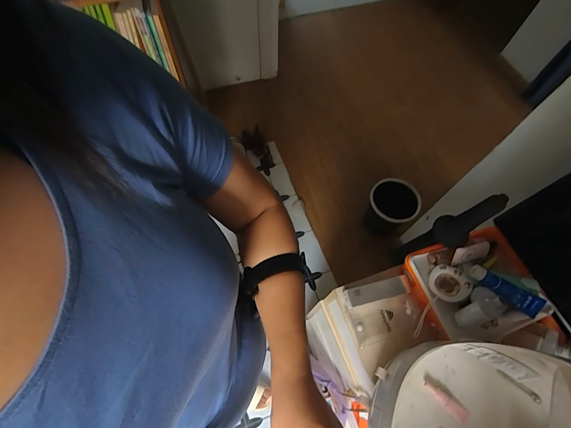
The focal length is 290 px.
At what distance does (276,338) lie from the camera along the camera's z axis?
0.309m

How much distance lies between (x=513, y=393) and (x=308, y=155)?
1527 mm

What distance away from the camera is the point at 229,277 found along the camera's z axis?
10.09 inches

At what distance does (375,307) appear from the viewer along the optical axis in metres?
0.662

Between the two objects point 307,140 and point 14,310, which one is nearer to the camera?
point 14,310

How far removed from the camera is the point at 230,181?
0.308m

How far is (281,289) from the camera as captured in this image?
33.0 cm

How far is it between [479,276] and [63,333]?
0.676 m

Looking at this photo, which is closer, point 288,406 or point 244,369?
point 288,406

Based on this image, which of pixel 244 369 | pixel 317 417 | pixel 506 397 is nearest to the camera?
pixel 317 417

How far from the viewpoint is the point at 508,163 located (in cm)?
88.1

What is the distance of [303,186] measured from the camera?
1.744m

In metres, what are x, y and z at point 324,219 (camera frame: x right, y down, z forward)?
(0.221, 0.030, 1.659)

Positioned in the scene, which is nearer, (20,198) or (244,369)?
(20,198)

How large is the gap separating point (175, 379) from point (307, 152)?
1.730m

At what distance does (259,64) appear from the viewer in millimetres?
1986

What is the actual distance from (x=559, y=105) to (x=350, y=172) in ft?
3.664

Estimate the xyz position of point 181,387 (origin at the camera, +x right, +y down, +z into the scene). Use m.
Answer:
(-0.080, 0.133, 0.222)

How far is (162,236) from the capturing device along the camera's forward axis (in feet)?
0.674

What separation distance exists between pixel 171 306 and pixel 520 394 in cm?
60.1

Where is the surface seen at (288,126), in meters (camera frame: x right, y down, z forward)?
(0.021, -0.588, 1.950)

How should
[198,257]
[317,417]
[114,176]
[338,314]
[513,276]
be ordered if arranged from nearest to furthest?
[114,176] → [198,257] → [317,417] → [513,276] → [338,314]
